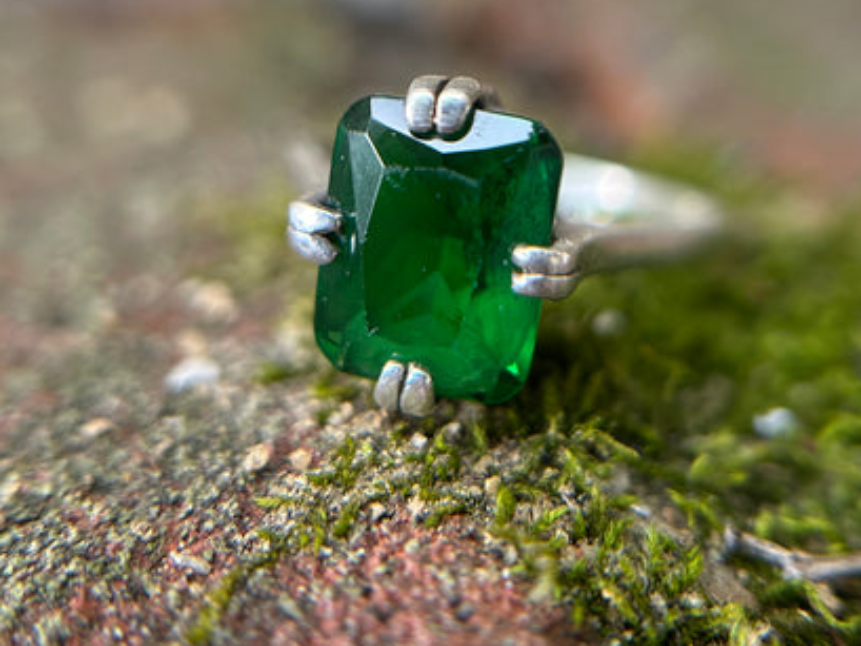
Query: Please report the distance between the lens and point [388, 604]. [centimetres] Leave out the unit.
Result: 6.5
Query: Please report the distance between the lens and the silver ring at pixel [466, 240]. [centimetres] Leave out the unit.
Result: 7.1
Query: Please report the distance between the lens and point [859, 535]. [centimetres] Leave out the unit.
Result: 7.6
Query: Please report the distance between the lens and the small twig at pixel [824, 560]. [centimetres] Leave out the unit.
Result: 7.2
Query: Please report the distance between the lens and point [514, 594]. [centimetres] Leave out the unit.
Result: 6.5
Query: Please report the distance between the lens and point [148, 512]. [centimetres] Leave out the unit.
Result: 7.0
